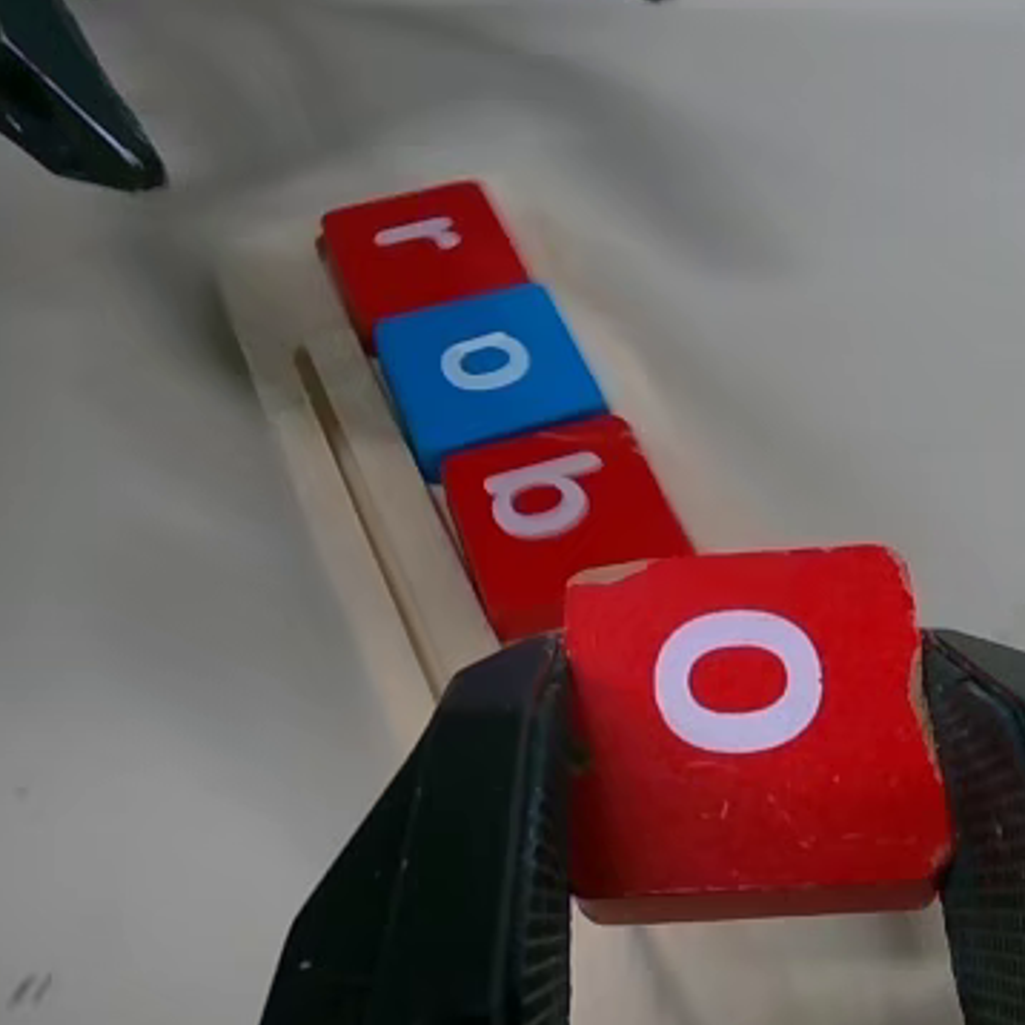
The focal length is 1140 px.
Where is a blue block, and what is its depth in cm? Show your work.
Pixel: (485, 370)
Endpoints: (396, 406), (568, 335)
Span in pixels = √((568 - 396)² + (406 - 335)²) = 186 px
Actual span ≈ 3.0 cm
Distance from the camera = focal length × actual span / span in pixels = 1140 × 3.0 / 186 = 18.4 cm
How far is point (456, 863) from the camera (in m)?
0.068
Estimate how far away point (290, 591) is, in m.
0.163
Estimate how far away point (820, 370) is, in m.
0.195
